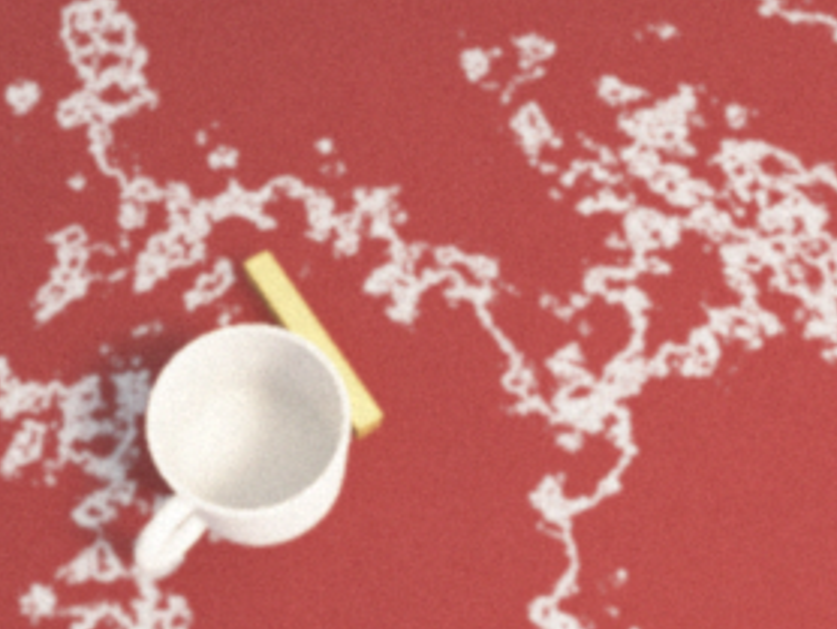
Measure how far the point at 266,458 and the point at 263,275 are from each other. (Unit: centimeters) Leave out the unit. 10.5
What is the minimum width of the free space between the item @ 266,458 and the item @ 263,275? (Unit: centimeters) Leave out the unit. 0.6
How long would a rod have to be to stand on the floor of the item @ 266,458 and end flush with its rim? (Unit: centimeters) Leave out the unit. 7.2
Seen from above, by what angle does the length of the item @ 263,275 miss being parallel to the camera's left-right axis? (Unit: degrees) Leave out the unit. 55
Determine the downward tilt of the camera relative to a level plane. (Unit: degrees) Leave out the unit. 62
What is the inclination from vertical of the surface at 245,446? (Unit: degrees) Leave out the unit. 90
